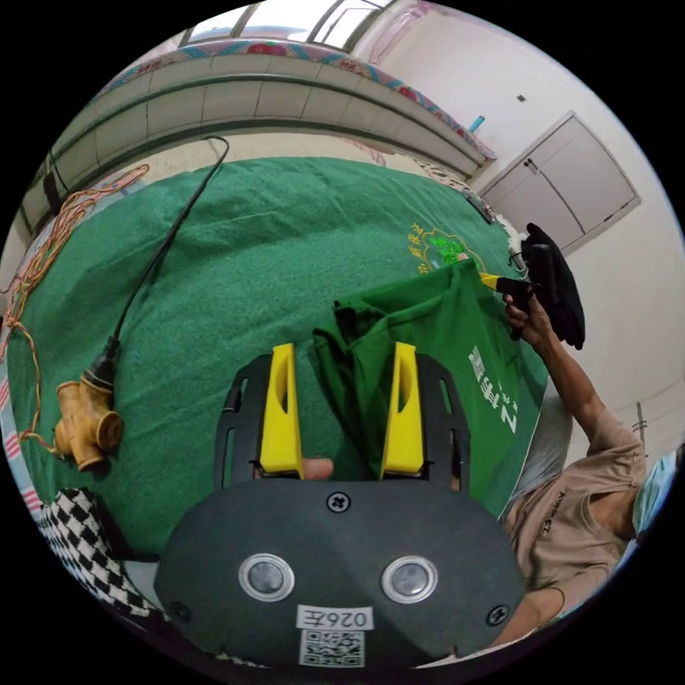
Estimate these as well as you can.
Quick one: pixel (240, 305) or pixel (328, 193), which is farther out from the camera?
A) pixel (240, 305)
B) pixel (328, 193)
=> B
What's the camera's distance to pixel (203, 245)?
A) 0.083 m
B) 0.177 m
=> B
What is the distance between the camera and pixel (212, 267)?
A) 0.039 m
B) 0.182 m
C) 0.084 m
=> B
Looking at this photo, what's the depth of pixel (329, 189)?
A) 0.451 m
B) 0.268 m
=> B
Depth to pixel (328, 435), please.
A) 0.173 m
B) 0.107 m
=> A
